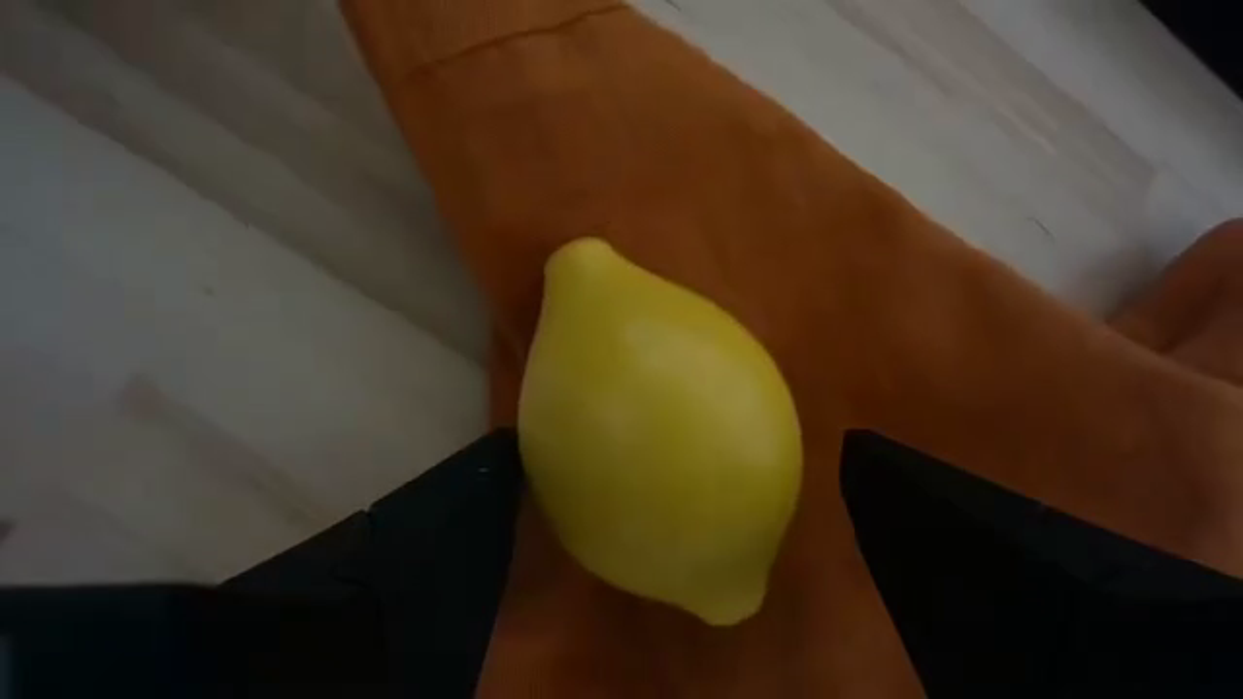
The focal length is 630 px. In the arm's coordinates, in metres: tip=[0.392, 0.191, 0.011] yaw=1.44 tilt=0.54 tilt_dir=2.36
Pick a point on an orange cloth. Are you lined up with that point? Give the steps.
Orange cloth: at (933, 331)
Going straight down, the gripper lands at: (683, 465)
Gap right in the image ≈ 0.041 m
Gap up in the image ≈ 0.024 m
Image right, in the arm's axes = (cos(yaw), sin(yaw)) = (cos(1.44), sin(1.44)) = (0.130, 0.991)
Image up, in the arm's axes = (-sin(yaw), cos(yaw)) = (-0.991, 0.130)
Move = gap right · image right + gap up · image up = 0.041 · (0.130, 0.991) + 0.024 · (-0.991, 0.130) = (-0.018, 0.044) m
New position = tip + move = (0.392, 0.191) + (-0.018, 0.044) = (0.374, 0.235) m
Distance to move = √((-0.018)² + 0.044²) = 0.048 m
Lined up (within 0.02 m)? 0.048 ≥ 0.02, so no
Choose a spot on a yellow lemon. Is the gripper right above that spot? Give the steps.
Yellow lemon: at (661, 428)
Going straight down, the gripper lands at: (683, 465)
Gap right in the image ≈ -0.013 m
Gap up in the image ≈ 0.007 m
Image right, in the arm's axes = (cos(yaw), sin(yaw)) = (cos(1.44), sin(1.44)) = (0.130, 0.991)
Image up, in the arm's axes = (-sin(yaw), cos(yaw)) = (-0.991, 0.130)
Move = gap right · image right + gap up · image up = -0.013 · (0.130, 0.991) + 0.007 · (-0.991, 0.130) = (-0.009, -0.012) m
New position = tip + move = (0.392, 0.191) + (-0.009, -0.012) = (0.383, 0.179) m
Distance to move = √((-0.009)² + (-0.012)²) = 0.015 m
Lined up (within 0.02 m)? 0.015 < 0.02, so yes
